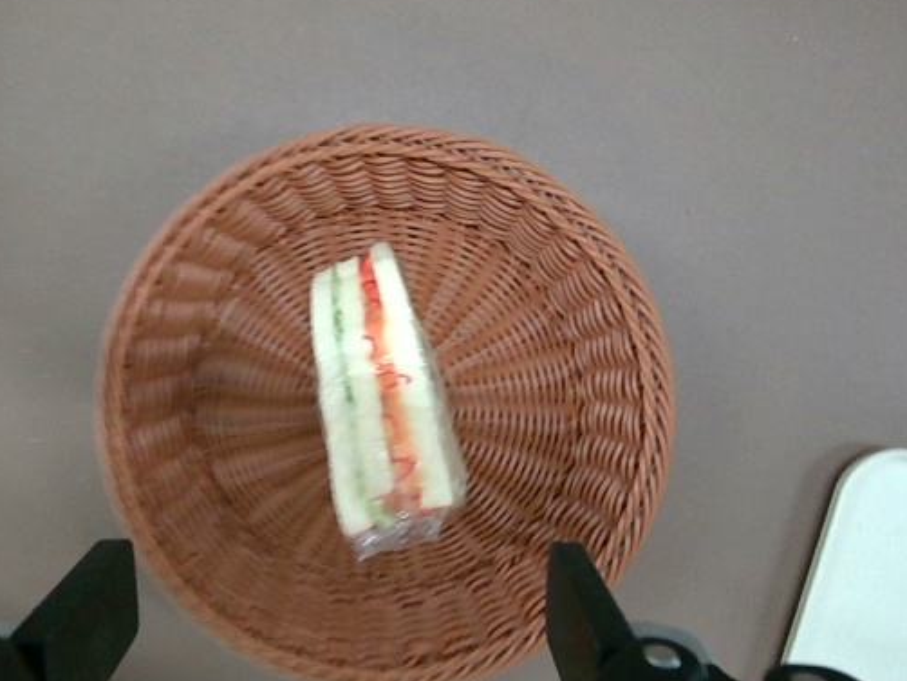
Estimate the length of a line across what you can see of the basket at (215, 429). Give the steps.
True size ≈ 28.8 cm
Edge pixels: (175, 597), (595, 216)
Apparent size = √((595 − 175)² + (597 − 216)²) = 567 px
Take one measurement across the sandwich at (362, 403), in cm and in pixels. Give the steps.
True size ≈ 5.5 cm
Edge pixels: (320, 415), (441, 383)
Apparent size = √((441 − 320)² + (415 − 383)²) = 125 px
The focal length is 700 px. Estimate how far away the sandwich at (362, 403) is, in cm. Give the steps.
Depth = focal length × true size ÷ apparent size = 700 × 5.5 ÷ 125 = 30.8 cm
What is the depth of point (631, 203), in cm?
39.8
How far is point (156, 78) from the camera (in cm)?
39.5
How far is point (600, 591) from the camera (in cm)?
12.5
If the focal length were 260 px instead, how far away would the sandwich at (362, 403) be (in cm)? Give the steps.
Depth = focal length × true size ÷ apparent size = 260 × 5.5 ÷ 125 = 11.4 cm
